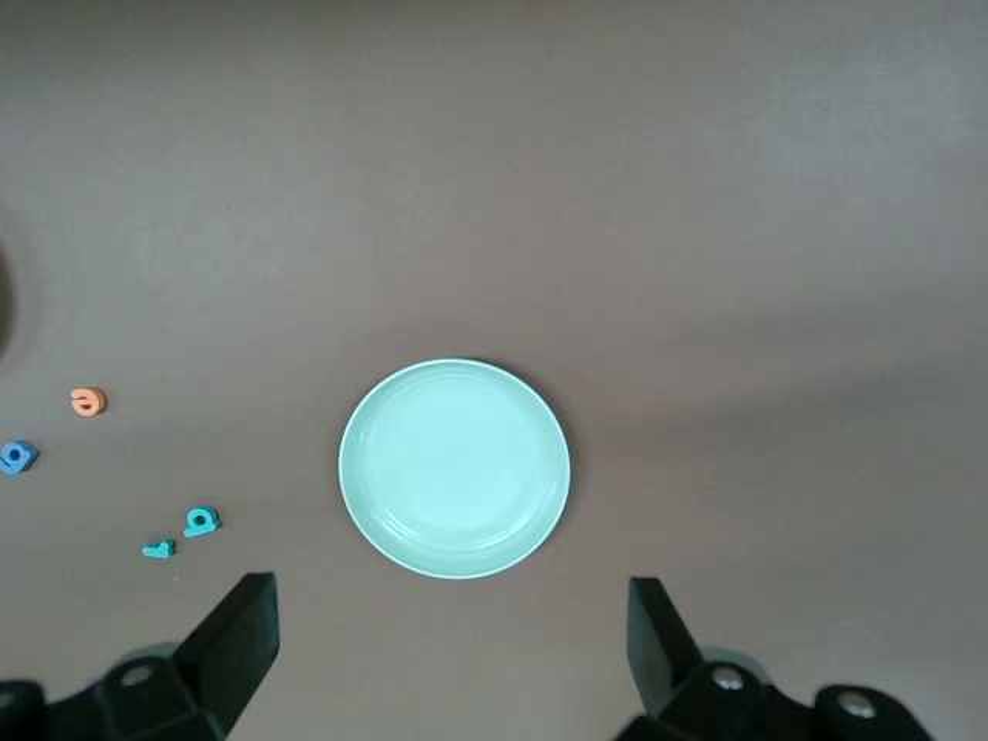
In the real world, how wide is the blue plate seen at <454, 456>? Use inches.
7.8 in
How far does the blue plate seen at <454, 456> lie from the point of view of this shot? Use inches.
20.9 in
